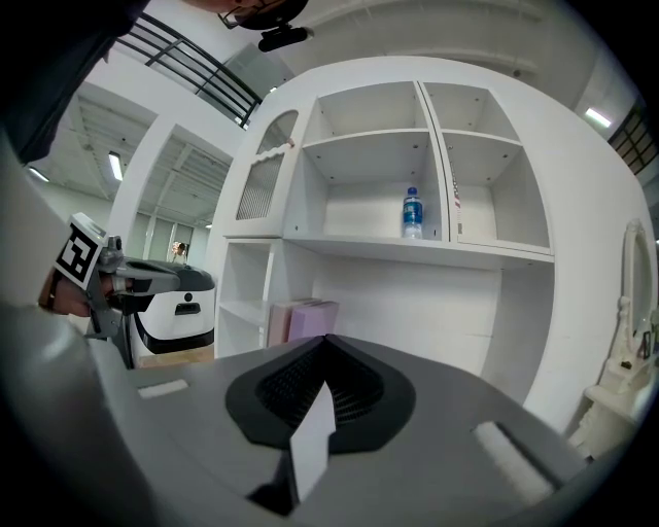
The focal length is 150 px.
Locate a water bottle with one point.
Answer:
[412, 213]

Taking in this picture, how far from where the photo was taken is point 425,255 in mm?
359

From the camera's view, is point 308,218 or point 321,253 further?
point 321,253

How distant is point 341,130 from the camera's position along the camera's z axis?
25.25 inches

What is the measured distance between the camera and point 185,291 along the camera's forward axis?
0.721 m

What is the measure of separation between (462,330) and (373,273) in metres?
0.389

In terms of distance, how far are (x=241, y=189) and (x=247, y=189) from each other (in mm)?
37

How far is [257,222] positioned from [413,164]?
1.785ft

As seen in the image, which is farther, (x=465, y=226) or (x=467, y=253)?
(x=465, y=226)

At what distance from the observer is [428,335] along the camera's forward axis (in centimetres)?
45.9

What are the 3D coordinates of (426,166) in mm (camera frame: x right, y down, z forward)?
(293, -279, 376)

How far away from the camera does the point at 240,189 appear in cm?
53.3

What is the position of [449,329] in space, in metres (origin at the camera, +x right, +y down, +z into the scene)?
(0.418, 0.242, 0.431)

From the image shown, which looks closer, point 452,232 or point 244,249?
point 452,232

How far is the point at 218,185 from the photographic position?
7.970 feet

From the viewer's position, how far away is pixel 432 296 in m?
0.474

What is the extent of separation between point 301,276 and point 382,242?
1.017 feet

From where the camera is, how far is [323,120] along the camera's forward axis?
1.786 feet
